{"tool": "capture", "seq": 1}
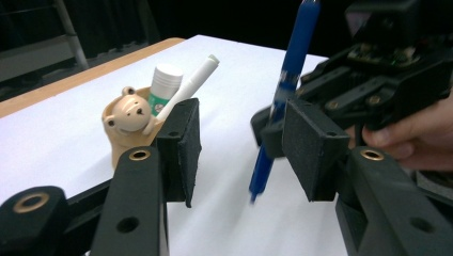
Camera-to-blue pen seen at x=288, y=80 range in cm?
14.3
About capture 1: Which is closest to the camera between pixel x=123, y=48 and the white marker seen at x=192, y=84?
white marker seen at x=192, y=84
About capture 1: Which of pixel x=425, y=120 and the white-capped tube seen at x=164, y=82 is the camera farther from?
white-capped tube seen at x=164, y=82
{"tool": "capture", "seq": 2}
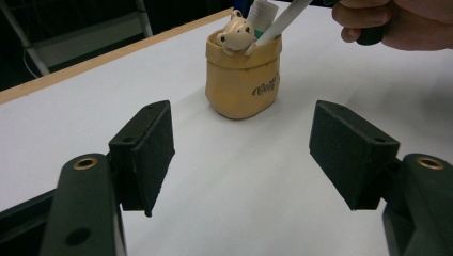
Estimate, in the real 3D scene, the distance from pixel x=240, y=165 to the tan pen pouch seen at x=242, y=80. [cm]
8.2
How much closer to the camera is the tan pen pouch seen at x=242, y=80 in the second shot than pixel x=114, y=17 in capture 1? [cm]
198.9
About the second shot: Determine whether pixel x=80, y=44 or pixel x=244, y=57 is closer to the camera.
pixel x=244, y=57
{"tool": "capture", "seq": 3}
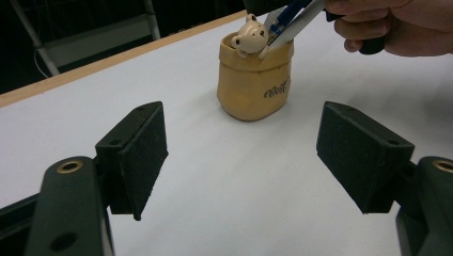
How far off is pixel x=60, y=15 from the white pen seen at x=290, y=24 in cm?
198.7
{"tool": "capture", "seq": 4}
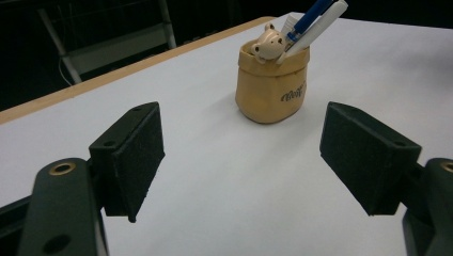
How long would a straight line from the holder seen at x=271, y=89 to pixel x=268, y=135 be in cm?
5.1
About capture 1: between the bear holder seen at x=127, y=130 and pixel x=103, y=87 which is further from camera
pixel x=103, y=87
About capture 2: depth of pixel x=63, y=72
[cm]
42.1
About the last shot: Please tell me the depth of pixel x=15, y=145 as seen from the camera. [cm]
28.5
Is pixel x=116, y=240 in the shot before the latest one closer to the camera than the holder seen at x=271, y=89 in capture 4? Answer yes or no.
Yes.
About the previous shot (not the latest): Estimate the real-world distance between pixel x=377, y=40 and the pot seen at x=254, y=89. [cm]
13.3
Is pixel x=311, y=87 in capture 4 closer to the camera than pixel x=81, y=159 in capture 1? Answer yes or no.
No.
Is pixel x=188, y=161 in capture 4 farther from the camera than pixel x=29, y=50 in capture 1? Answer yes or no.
No.
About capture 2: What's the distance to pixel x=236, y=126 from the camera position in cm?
25.0
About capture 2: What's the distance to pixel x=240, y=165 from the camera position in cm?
20.8
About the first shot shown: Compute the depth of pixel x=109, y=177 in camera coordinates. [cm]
24.5
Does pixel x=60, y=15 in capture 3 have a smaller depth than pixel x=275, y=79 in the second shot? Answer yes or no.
No.
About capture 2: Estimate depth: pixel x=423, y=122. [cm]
23.3
